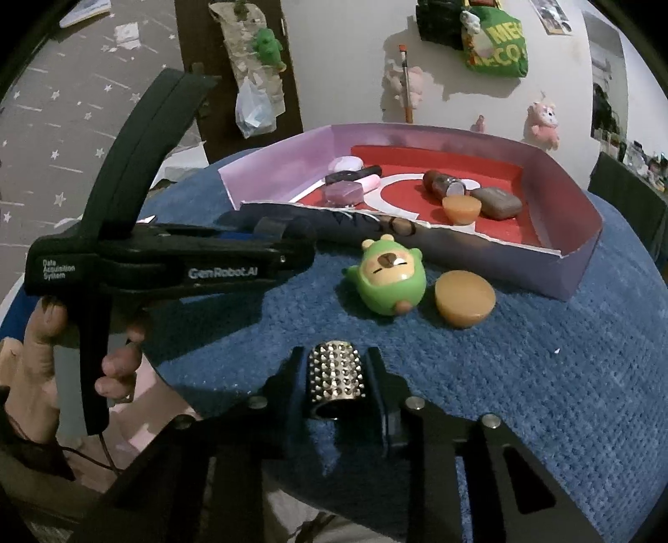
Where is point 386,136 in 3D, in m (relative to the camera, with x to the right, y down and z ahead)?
(0.074, -0.221, 0.317)

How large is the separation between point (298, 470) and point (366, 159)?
38.2 centimetres

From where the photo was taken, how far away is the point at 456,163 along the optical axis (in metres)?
0.289

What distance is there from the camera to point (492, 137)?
9.49 inches

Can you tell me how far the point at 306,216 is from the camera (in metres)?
0.188

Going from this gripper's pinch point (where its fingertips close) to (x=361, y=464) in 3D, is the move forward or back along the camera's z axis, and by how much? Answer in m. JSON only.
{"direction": "back", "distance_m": 0.038}

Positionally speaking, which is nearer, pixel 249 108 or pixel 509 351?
pixel 509 351

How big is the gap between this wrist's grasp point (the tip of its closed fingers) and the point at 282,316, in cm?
5.0

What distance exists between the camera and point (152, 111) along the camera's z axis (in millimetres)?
63

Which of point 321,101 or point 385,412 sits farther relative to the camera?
point 321,101

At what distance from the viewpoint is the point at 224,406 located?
0.118 metres

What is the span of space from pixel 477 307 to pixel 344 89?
1.534 metres

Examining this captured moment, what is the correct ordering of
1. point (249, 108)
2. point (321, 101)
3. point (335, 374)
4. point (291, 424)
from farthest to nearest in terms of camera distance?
point (321, 101) > point (249, 108) > point (335, 374) > point (291, 424)

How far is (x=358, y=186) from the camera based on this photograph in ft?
0.808

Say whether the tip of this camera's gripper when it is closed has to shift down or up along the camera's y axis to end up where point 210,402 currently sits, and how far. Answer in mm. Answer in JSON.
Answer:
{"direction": "down", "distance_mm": 26}

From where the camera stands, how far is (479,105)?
901 millimetres

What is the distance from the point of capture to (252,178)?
25.6cm

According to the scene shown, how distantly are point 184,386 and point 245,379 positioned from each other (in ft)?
0.142

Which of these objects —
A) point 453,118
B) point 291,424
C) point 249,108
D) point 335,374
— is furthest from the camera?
point 453,118

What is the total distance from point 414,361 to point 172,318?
6.99 inches

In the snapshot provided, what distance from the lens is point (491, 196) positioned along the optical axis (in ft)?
0.685

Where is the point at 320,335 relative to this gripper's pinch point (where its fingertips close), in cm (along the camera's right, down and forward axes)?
(-0.9, -1.0, 1.6)

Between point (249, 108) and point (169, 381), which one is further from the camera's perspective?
point (249, 108)

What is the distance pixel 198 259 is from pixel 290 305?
3.32 inches

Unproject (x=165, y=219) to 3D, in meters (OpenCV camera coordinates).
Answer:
(-0.281, -0.117, 0.344)

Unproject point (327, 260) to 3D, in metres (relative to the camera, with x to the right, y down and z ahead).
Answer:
(-0.006, -0.023, 0.196)

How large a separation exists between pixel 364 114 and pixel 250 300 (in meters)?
1.470
